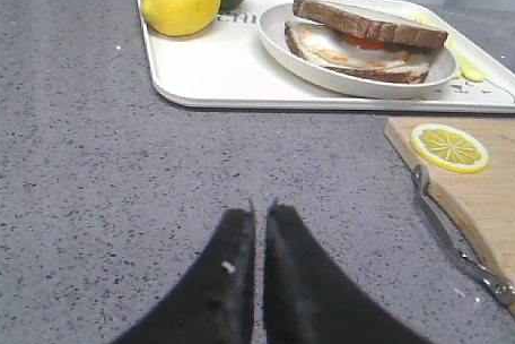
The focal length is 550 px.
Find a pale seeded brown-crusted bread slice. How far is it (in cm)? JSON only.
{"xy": [349, 19], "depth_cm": 48.4}
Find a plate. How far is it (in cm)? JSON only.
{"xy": [296, 65], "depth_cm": 48.2}
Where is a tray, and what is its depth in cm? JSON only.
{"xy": [220, 66], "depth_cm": 50.2}
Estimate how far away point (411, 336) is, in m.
0.072
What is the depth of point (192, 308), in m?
0.080
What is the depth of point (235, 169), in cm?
37.2
